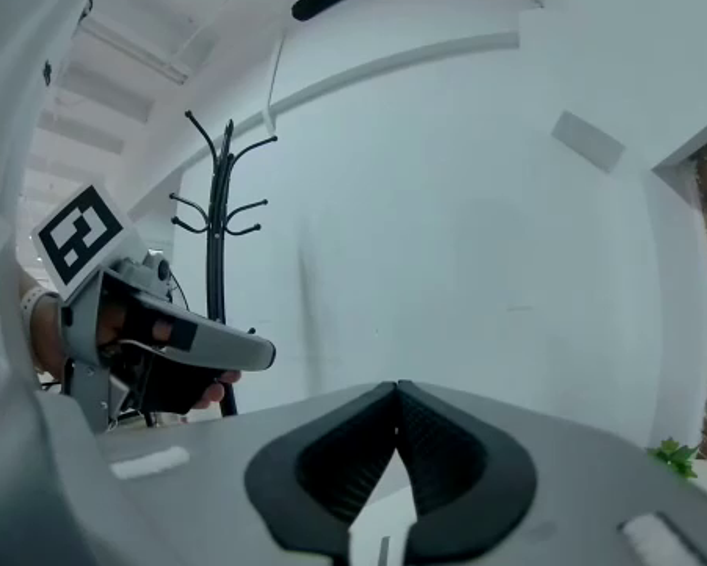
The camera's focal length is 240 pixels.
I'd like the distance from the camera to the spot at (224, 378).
18 cm.

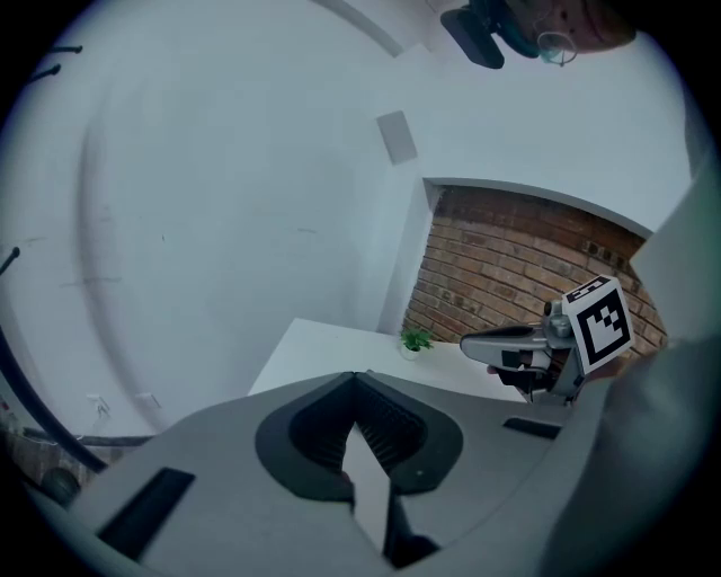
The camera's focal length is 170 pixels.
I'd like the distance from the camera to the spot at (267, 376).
34 cm.

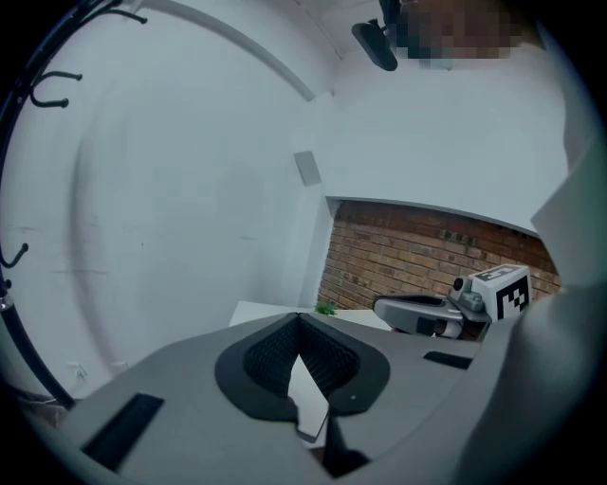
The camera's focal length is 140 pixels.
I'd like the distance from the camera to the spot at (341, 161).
83 cm.

